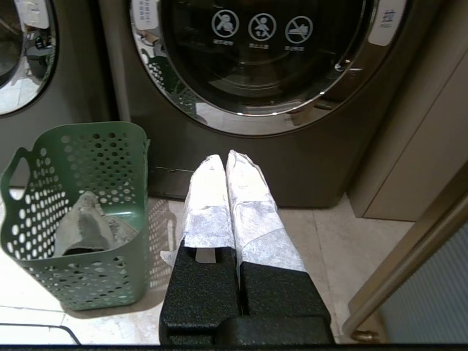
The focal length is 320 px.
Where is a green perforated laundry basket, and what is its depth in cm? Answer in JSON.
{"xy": [87, 156], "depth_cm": 86.9}
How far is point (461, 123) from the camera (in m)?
0.730
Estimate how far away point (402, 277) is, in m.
0.493
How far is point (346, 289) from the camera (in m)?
0.833
